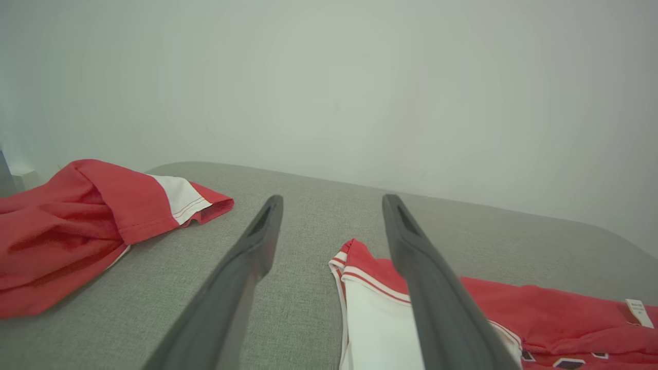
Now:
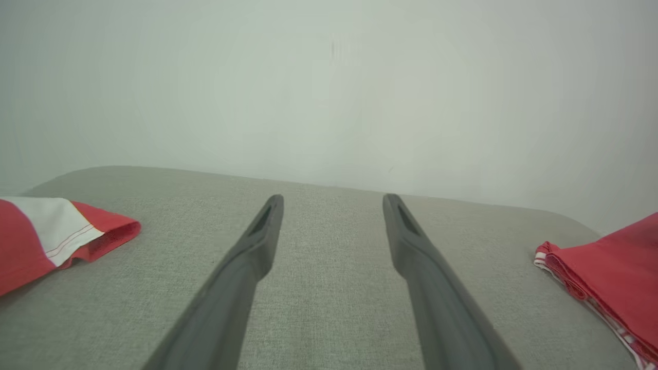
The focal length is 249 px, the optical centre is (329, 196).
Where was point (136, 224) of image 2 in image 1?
[231, 201]
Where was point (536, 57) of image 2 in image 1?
[576, 75]
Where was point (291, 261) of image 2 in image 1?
[347, 238]
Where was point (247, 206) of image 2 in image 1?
[308, 196]
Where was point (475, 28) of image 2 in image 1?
[515, 49]
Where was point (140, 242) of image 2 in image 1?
[233, 214]
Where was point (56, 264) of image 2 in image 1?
[179, 223]
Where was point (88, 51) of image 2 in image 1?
[182, 67]
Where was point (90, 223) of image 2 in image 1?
[201, 196]
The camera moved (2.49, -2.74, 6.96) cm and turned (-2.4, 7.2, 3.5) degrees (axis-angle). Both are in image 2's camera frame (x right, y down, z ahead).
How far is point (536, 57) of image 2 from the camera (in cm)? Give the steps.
Same point in image 1: (576, 75)
Lens distortion: too large to triangulate
Depth ≈ 54.2 cm
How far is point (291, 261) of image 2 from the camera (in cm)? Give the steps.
Same point in image 1: (347, 238)
Lens distortion: small
With the camera's turn undone = (347, 238) rotated by (2.4, -7.2, -3.5) degrees = (318, 227)
Parallax in y = 227 - 261 = -34 px
Pixels from centre = 227 - 196 = 31 px
Depth = (focal length × move down - pixels from centre × move ahead) / parallax = (249 × (-2.74) - 31 × 6.96) / (-34) = (-682.26 - 215.76) / (-34) = -898.02 / (-34) = 26.4 cm
